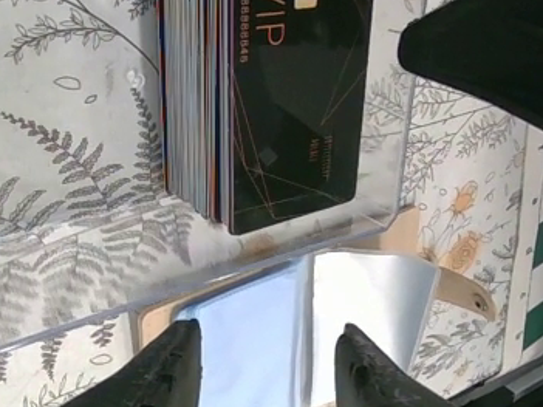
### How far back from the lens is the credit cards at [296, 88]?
Around 20.7 centimetres.

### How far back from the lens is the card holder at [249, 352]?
Around 30.1 centimetres.

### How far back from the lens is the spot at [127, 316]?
Around 25.8 centimetres.

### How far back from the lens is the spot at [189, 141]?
Around 22.1 centimetres.

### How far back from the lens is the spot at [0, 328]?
Around 22.8 centimetres.

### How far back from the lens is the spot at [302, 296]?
Around 31.0 centimetres.

